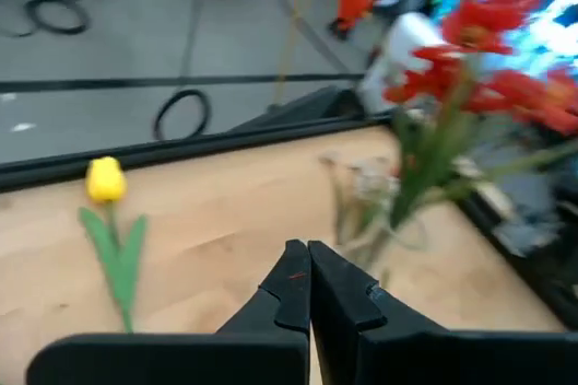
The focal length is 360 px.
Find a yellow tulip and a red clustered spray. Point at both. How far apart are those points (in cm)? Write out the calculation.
Yellow tulip: pixel (106, 179), depth ≈ 34.8 cm
Red clustered spray: pixel (470, 49), depth ≈ 22.0 cm
Gap across the image ≈ 29.7 cm
Depth gap = 34.8 − 22.0 = 12.8 cm
Straight-line distance = √(gap across the image² + depth gap²) = √(29.7² + 12.8²) = 32.3 cm
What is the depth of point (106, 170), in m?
0.354
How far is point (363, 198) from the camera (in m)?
0.520
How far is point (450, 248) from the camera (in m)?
0.548
